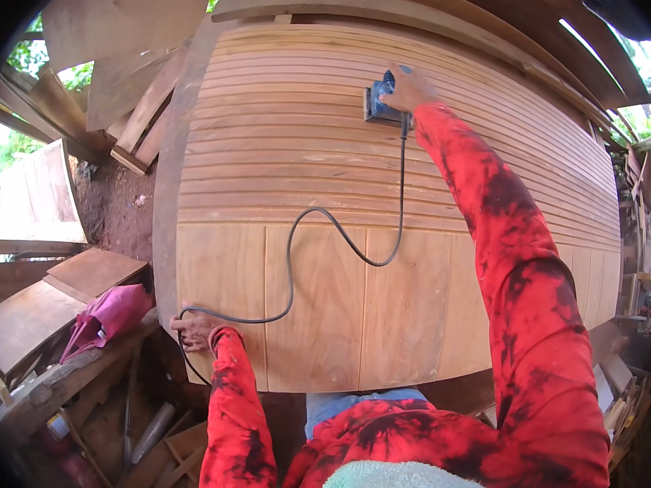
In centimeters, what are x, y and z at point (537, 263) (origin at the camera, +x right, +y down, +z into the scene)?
(18.6, 1.3, 16.0)

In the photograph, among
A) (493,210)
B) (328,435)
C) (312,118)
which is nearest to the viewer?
(493,210)

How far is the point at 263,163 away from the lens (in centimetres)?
51.7

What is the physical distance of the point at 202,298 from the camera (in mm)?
496

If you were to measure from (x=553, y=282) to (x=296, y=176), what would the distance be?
19.23 inches

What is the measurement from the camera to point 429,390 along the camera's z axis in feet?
4.63

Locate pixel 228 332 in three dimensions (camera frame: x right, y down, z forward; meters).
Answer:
(-0.195, 0.173, 0.451)

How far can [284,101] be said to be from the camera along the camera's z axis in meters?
0.53

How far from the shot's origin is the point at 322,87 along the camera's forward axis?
21.20 inches

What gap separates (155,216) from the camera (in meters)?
0.58

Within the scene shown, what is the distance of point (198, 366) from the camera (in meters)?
0.49

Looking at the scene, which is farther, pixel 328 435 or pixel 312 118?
pixel 312 118

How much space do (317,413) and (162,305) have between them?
51.9 cm

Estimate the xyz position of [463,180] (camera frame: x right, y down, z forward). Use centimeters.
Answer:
(16.5, -8.0, 26.3)

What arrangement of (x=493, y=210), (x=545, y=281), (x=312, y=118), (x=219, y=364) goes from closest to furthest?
(x=545, y=281) < (x=493, y=210) < (x=219, y=364) < (x=312, y=118)

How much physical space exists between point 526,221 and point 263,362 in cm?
54.5

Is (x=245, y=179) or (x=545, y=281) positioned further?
(x=245, y=179)

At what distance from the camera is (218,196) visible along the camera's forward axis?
50.7cm

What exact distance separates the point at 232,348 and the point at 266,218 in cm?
27.1

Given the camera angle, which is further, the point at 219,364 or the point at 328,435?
the point at 328,435

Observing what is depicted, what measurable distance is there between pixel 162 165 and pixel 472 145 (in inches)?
28.67

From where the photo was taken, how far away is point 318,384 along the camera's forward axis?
1.682 ft

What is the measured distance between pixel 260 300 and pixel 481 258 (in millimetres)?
424
